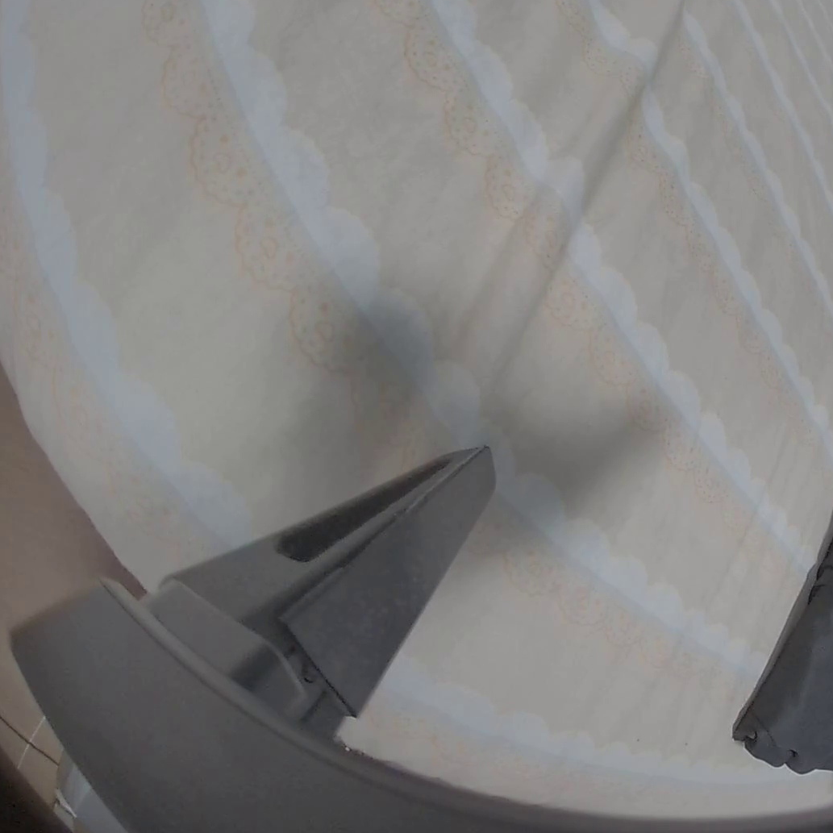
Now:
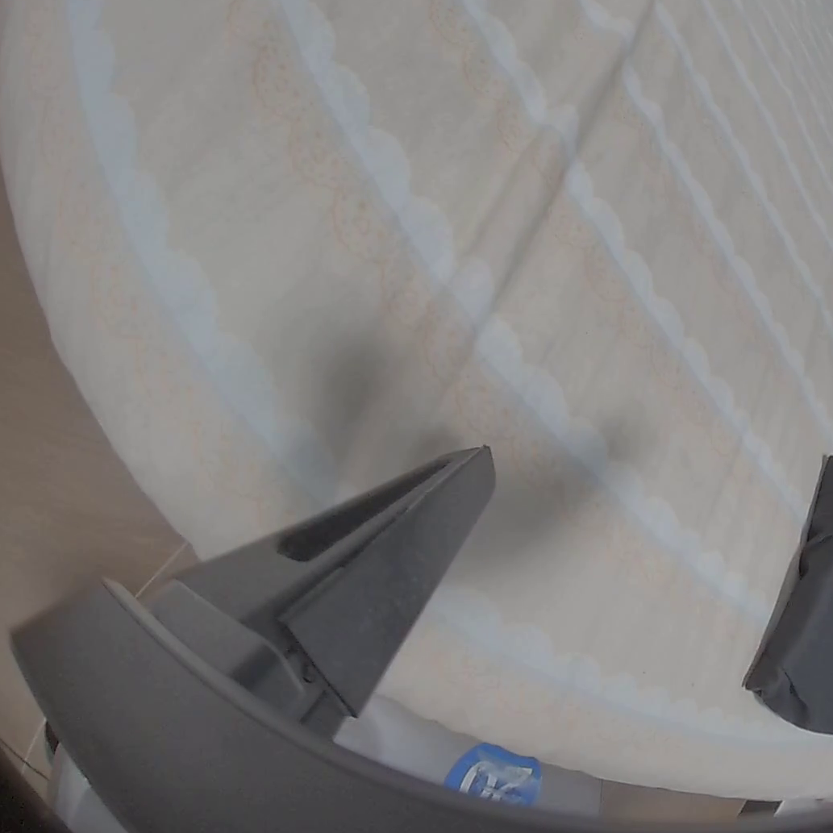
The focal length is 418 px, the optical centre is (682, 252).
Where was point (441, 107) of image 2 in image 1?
[416, 173]
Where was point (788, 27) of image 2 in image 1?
[829, 32]
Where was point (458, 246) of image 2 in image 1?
[439, 345]
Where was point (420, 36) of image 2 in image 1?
[391, 82]
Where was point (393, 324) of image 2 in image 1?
[367, 442]
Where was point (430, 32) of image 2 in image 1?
[403, 75]
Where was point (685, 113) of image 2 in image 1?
[713, 146]
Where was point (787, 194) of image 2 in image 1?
[822, 228]
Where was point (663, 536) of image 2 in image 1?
[665, 618]
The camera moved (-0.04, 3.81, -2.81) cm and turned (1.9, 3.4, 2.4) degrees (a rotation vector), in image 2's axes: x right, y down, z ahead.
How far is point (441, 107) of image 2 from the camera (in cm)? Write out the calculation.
Match in image 1: (416, 173)
Lens distortion: too large to triangulate
Estimated depth: about 14.3 cm
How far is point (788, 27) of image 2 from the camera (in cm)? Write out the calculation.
Match in image 1: (829, 32)
Lens distortion: too large to triangulate
Estimated depth: about 49.4 cm
